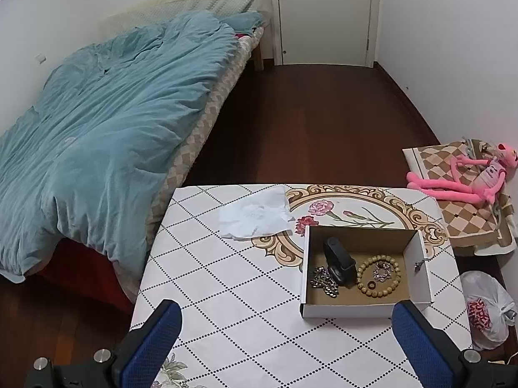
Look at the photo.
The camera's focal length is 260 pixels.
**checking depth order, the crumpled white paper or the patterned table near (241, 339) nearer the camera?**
the patterned table

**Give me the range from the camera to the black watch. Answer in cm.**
around 35.5 centimetres

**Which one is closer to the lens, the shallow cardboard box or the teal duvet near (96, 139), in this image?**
the shallow cardboard box

